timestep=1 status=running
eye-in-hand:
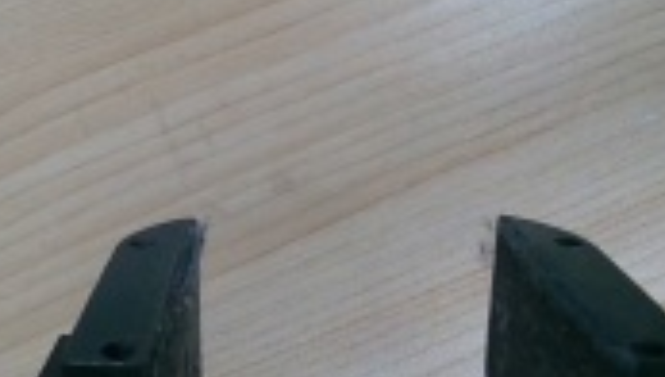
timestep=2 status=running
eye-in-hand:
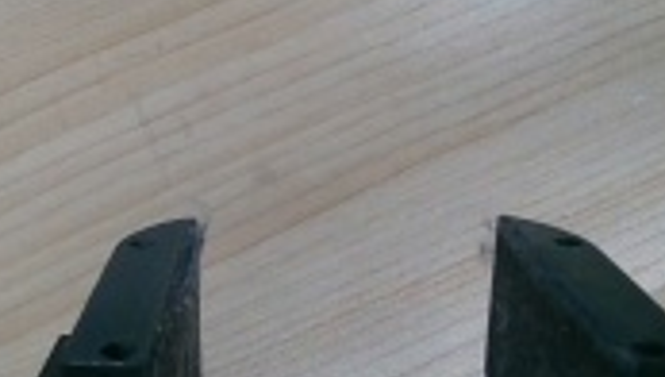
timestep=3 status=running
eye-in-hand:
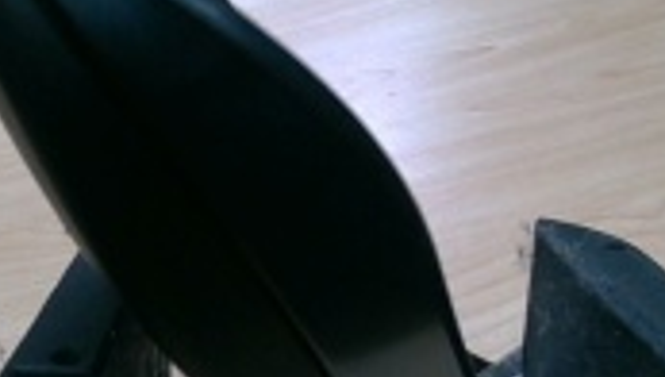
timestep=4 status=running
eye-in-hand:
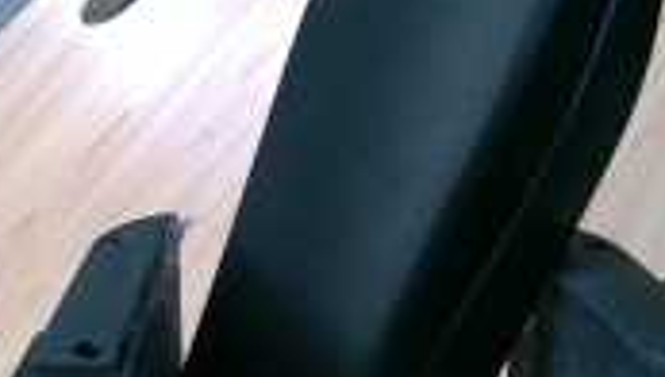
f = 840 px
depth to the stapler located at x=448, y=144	8 centimetres.
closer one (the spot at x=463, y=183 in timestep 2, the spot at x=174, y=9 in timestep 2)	The spot at x=463, y=183 in timestep 2.
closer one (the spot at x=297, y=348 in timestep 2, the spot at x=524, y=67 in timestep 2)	The spot at x=297, y=348 in timestep 2.
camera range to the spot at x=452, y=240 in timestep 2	18 centimetres.
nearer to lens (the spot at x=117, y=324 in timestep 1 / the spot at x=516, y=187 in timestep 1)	The spot at x=117, y=324 in timestep 1.
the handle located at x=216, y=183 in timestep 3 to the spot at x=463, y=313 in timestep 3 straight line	28 centimetres.
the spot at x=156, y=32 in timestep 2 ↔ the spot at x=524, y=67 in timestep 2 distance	9 centimetres.
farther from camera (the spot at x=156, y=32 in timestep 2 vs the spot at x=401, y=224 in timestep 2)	The spot at x=156, y=32 in timestep 2.
